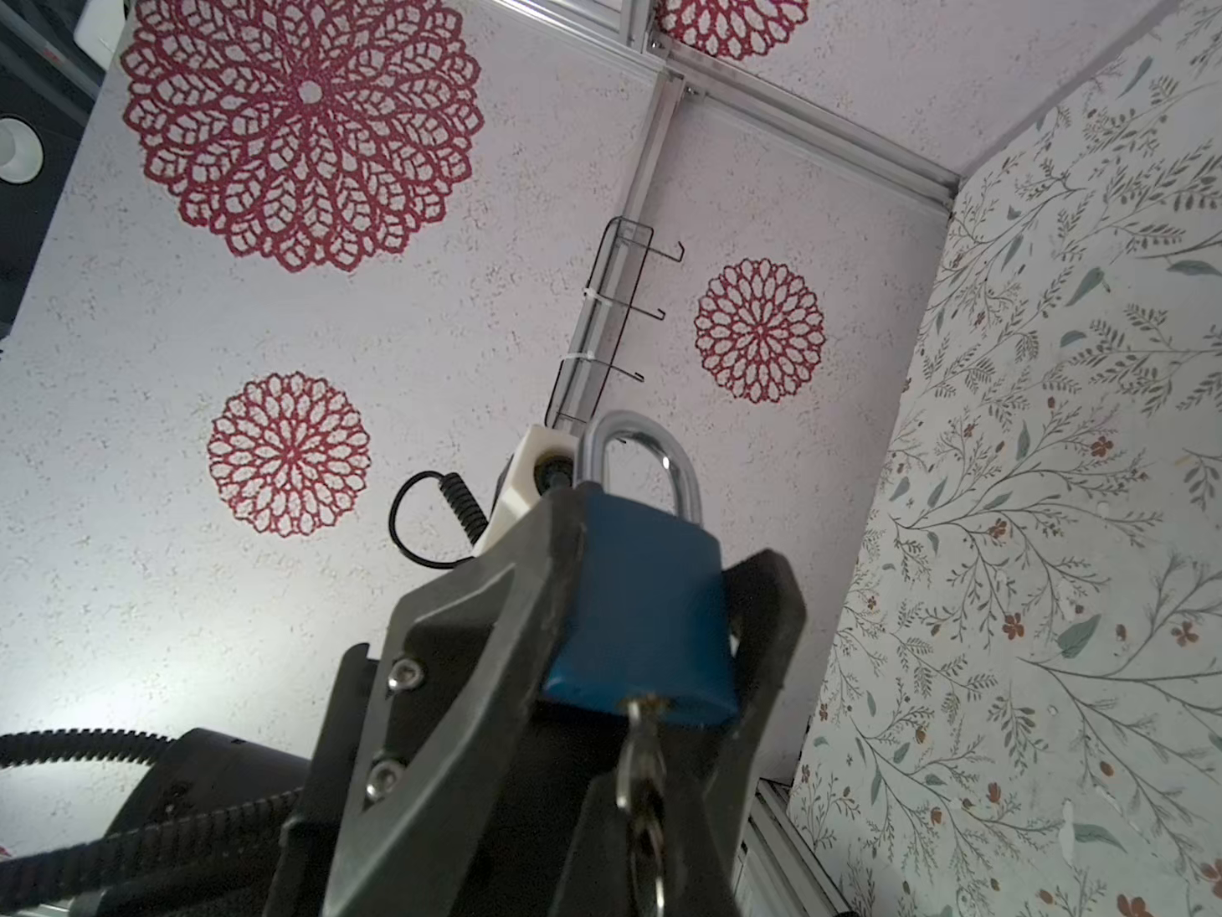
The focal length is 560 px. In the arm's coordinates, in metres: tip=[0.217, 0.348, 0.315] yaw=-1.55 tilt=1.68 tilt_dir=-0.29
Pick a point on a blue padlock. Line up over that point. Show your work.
Blue padlock: at (644, 636)
Going straight down, the gripper lands at: (641, 809)
Gap right in the image ≈ 0.023 m
Gap up in the image ≈ 0.009 m
Image right, in the arm's axes = (cos(yaw), sin(yaw)) = (cos(-1.55), sin(-1.55)) = (0.021, -1.000)
Image up, in the arm's axes = (-sin(yaw), cos(yaw)) = (1.000, 0.021)
Move = gap right × image right + gap up × image up = 0.023 × (0.021, -1.000) + 0.009 × (1.000, 0.021) = (0.009, -0.023) m
Goal = tip + move = (0.217, 0.348) + (0.009, -0.023) = (0.226, 0.325) m
Distance to move = √(0.009² + (-0.023)²) = 0.025 m
Lined up before the move (within 0.02 m)? 0.025 ≥ 0.02, so no
